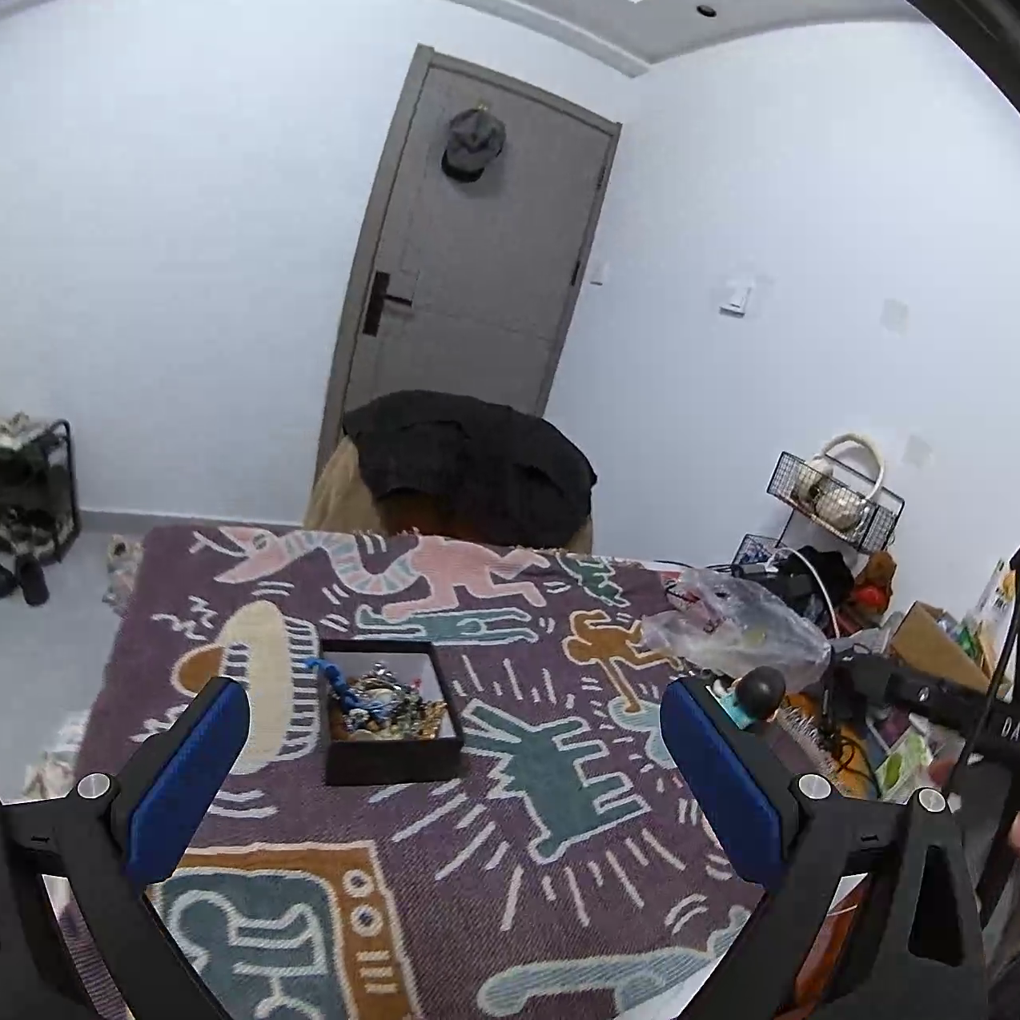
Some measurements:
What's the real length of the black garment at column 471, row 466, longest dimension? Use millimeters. Looks like 487 mm.
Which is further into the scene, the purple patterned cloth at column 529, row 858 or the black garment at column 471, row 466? The black garment.
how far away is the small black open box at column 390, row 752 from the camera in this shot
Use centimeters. Approximately 33.7 cm.
